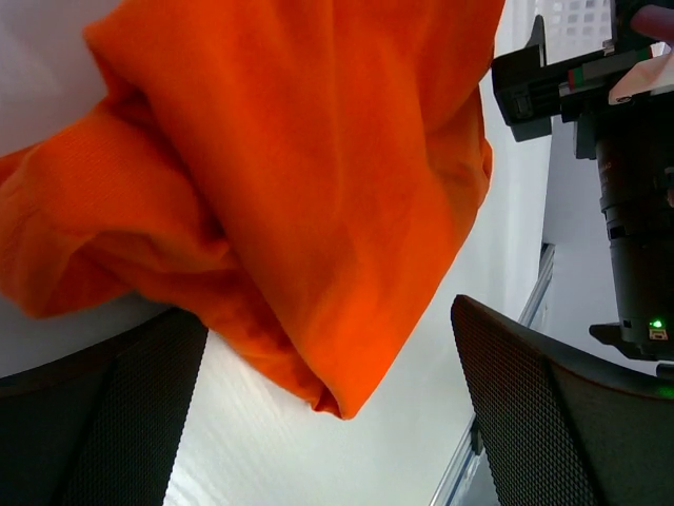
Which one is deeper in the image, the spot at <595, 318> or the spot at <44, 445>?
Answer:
spot at <595, 318>
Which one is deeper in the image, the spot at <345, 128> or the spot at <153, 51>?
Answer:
spot at <345, 128>
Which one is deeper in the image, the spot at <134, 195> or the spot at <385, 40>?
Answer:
spot at <385, 40>
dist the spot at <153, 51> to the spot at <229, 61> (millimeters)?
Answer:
18
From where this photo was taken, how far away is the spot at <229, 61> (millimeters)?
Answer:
99
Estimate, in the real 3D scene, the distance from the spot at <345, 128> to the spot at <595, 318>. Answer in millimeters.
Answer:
849
